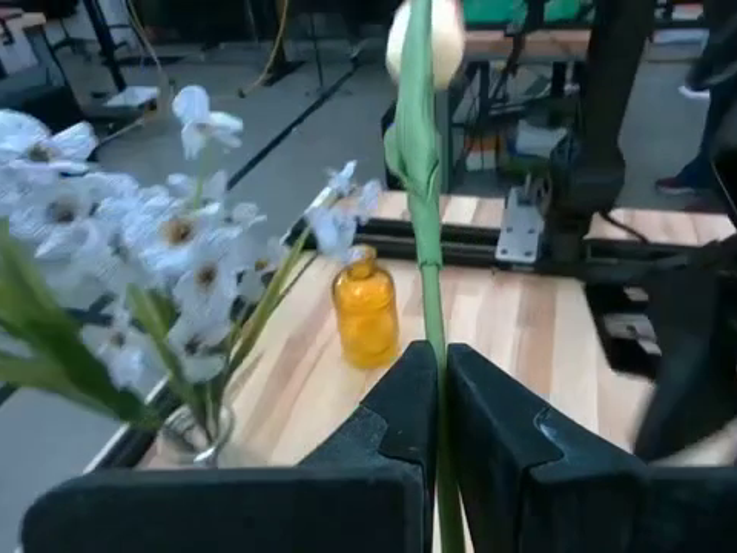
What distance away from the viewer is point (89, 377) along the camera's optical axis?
26.1 cm

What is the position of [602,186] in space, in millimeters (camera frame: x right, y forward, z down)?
(258, 532, -99)

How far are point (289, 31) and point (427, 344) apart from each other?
5.433 meters

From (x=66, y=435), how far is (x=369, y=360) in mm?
1562

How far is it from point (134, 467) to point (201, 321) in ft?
1.099

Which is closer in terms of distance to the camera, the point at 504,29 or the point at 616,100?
the point at 616,100

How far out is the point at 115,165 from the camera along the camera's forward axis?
11.419 feet

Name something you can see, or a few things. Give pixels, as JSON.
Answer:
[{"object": "bud", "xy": [429, 39]}]

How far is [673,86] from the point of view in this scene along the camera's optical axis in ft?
12.243

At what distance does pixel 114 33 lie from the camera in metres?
4.748

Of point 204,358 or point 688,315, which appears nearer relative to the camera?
point 688,315

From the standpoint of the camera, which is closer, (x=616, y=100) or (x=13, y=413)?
(x=616, y=100)

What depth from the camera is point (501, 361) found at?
522 millimetres

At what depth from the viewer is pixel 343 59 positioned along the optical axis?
511.4 centimetres

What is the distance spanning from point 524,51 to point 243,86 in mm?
3534

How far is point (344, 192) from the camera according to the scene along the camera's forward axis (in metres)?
0.233

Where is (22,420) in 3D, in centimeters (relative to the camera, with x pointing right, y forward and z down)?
(-118.1, 174.4, 49.2)

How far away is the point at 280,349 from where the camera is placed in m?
0.577
